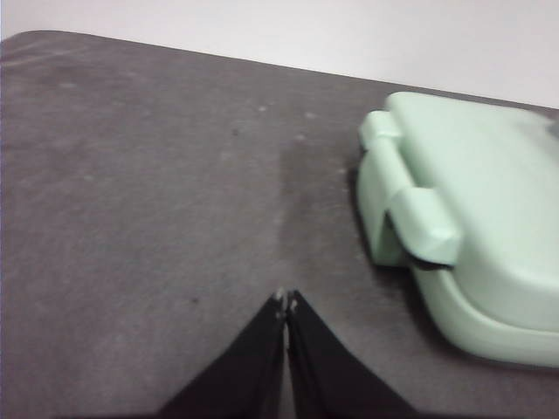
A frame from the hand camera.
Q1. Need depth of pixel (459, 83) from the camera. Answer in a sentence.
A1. Along the camera's viewing axis, pixel (459, 83) is 0.705 metres out.

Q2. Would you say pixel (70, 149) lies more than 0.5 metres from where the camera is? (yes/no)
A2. No

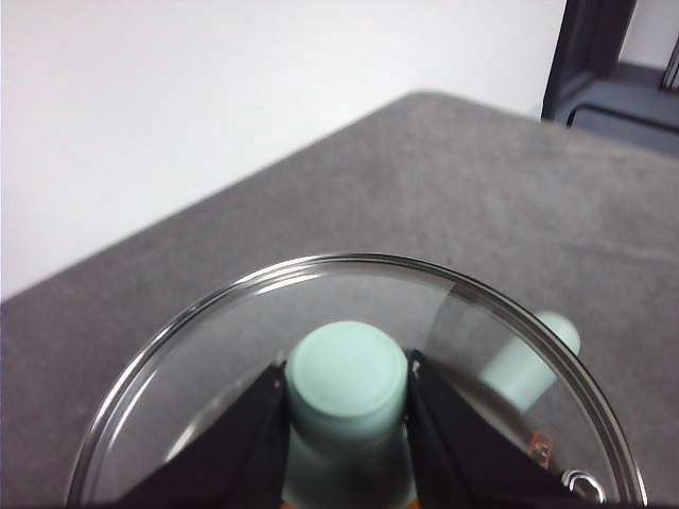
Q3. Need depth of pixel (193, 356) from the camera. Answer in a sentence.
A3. Along the camera's viewing axis, pixel (193, 356) is 0.173 metres out.

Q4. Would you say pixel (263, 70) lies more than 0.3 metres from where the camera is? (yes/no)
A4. Yes

